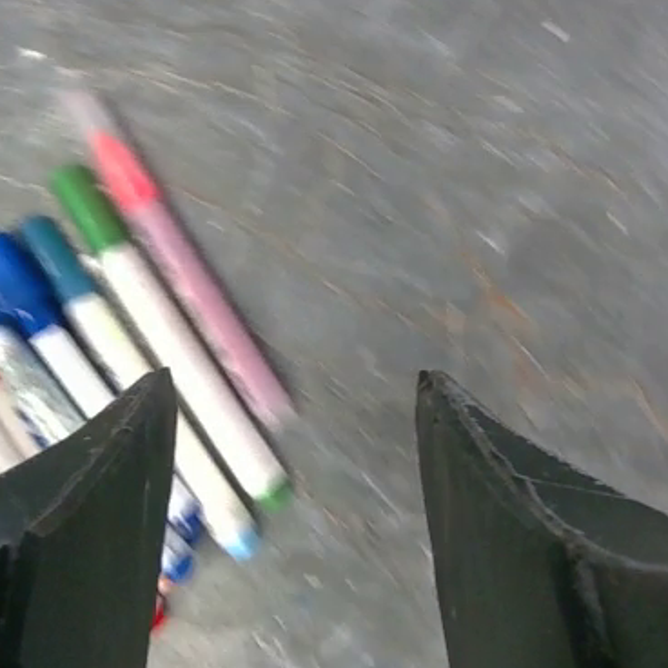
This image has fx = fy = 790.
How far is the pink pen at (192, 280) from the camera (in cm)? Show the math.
True size ≈ 12.5 cm
Edges: (68, 91), (286, 422)
Apparent size = √((286 − 68)² + (422 − 91)²) = 396 px
Distance = focal length × true size / apparent size = 790 × 12.5 / 396 = 24.9 cm
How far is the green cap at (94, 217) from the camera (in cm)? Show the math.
True size ≈ 2.8 cm
Edges: (64, 168), (111, 246)
Apparent size = √((111 − 64)² + (246 − 168)²) = 91 px
Distance = focal length × true size / apparent size = 790 × 2.8 / 91 = 24.3 cm
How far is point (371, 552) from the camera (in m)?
0.248
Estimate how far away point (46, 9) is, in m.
0.248
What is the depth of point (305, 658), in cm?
24.9
